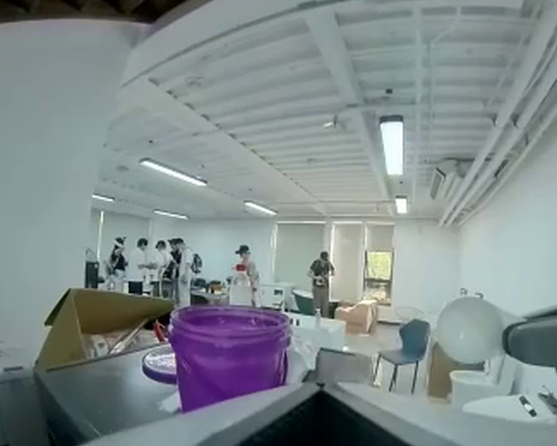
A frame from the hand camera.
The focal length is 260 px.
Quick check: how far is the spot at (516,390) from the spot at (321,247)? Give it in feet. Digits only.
12.3
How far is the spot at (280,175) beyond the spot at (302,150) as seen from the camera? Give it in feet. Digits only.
2.8
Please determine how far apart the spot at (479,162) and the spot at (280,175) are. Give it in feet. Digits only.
9.4
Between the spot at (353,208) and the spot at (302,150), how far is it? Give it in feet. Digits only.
5.9
